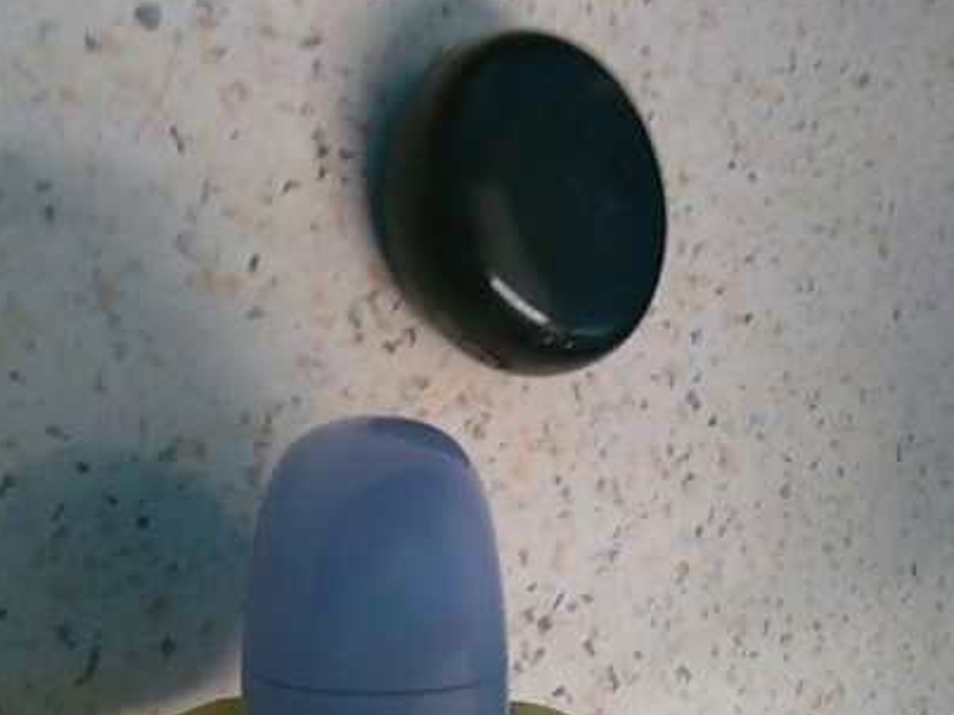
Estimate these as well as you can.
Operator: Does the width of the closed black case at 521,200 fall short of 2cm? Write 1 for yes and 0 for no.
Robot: 0
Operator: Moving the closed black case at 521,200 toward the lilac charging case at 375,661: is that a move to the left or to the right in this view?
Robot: left
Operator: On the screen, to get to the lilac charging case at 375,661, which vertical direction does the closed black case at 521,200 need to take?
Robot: down
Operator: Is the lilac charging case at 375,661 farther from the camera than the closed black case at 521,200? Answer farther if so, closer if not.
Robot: closer
